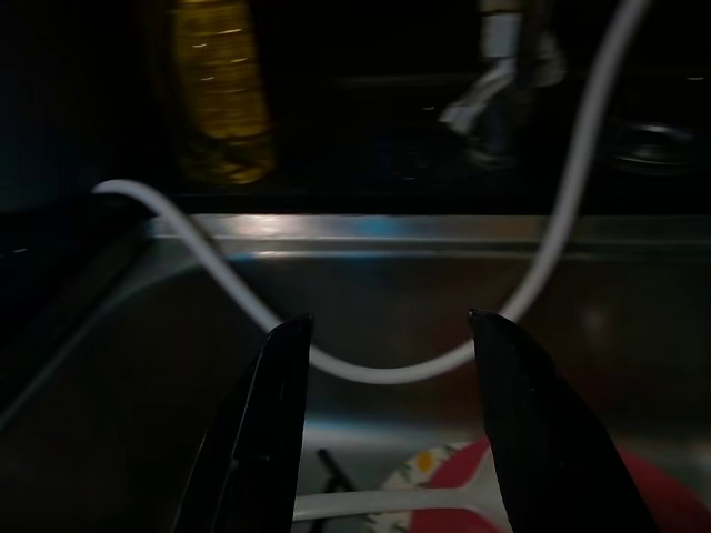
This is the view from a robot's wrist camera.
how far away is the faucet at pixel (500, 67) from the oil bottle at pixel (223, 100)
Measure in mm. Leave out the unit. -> 180
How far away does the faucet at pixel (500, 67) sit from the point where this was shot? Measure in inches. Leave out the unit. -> 9.8
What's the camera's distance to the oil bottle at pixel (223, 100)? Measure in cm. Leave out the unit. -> 30.4
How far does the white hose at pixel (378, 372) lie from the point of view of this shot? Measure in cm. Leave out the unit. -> 31.6
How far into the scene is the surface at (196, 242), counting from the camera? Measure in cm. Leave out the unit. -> 29.3
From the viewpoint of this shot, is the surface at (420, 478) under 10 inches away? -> no
